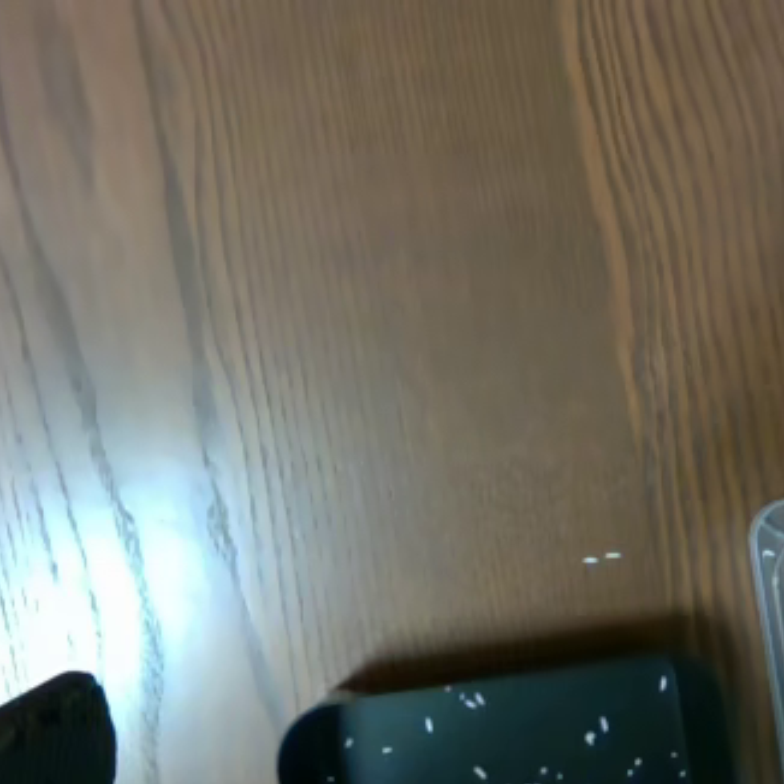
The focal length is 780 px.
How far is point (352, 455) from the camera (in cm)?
36.1
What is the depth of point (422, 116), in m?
0.363
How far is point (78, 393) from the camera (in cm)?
35.6
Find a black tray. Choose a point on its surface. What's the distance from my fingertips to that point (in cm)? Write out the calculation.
Where the fingertips would meet: pixel (468, 711), depth ≈ 9.5 cm
Black tray: pixel (515, 722), depth ≈ 36.2 cm
Forward = object depth - fingertip depth = 36.2 - 9.5 = 26.7 cm
Right of the fingertips ≈ 1.9 cm
Down from the fingertips ≈ 10.0 cm
Straight-line distance = √(forward² + right² + down²) = √(26.7² + 1.9² + 10.0²) = 28.6 cm
